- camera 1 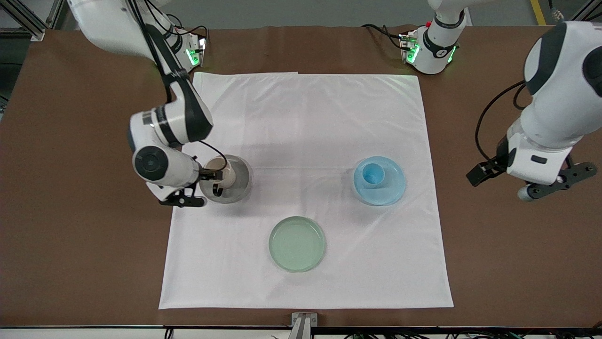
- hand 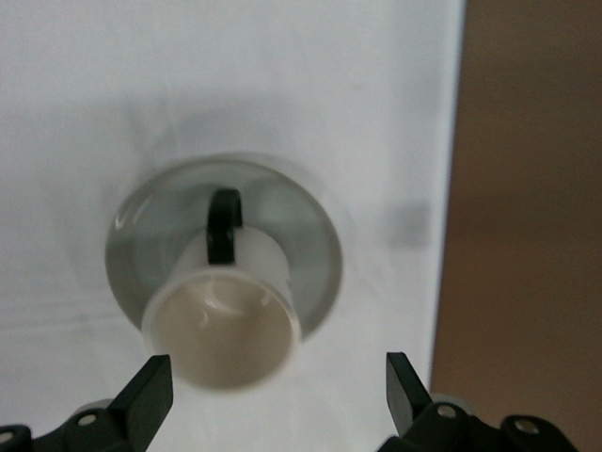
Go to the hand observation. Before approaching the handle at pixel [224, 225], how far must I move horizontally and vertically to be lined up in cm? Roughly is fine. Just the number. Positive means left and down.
3, -6

